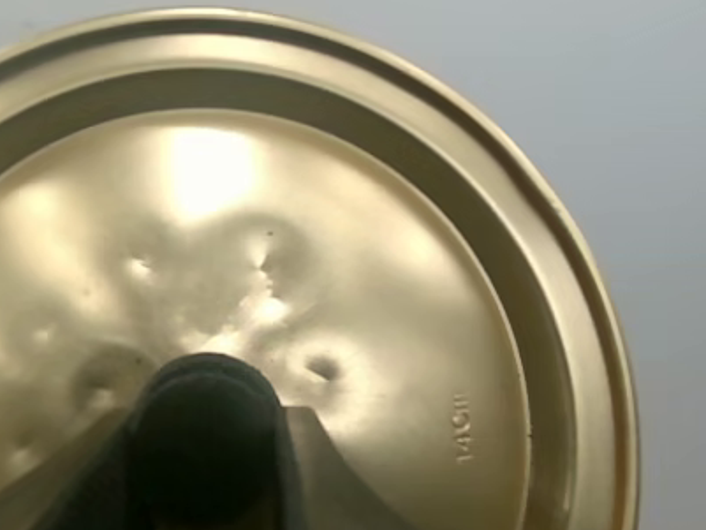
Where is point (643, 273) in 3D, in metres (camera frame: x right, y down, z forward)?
(0.174, 0.005, 0.431)

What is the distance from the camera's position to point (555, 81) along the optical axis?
1.399 feet

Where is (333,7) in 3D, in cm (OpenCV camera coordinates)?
(-1.2, -15.7, 41.7)

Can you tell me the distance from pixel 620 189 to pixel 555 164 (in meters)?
0.043

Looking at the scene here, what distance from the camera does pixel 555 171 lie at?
1.385 ft

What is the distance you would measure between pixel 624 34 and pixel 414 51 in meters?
0.130

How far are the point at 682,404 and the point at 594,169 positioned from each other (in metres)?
0.154

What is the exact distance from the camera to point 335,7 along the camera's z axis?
41.7 cm

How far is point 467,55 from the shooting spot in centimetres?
42.2

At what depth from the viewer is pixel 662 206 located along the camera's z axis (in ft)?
1.418

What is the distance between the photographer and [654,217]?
17.00 inches

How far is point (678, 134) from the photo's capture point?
0.434 m

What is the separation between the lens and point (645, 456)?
1.441 feet

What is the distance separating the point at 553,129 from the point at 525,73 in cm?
3.8

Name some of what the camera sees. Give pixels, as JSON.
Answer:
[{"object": "lid", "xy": [240, 182]}]
